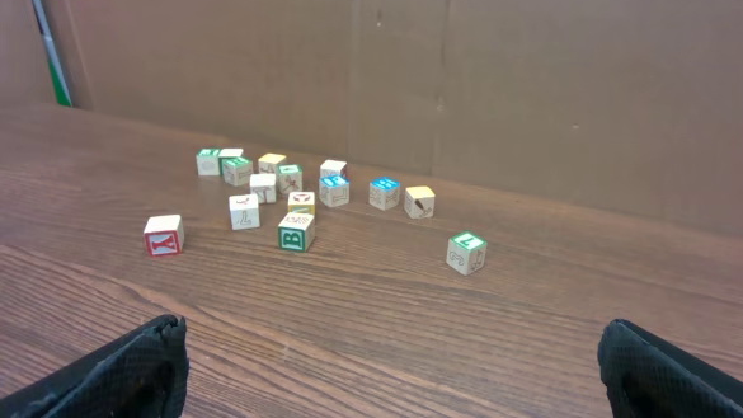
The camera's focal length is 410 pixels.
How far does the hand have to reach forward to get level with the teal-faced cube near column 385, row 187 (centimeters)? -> 41 centimeters.
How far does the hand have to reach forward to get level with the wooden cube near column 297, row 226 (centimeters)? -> 31 centimeters.
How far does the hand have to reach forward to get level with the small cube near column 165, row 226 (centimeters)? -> 29 centimeters.
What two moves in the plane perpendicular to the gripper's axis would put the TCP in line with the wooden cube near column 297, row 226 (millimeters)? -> 113 millimeters left / 146 millimeters down.
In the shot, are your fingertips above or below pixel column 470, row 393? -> Above.
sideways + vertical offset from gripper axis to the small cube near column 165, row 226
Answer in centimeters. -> 24 centimeters left / 14 centimeters down.
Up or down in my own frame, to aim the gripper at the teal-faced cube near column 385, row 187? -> Down.
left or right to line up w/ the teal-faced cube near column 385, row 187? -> Left.
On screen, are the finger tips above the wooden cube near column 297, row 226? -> No.
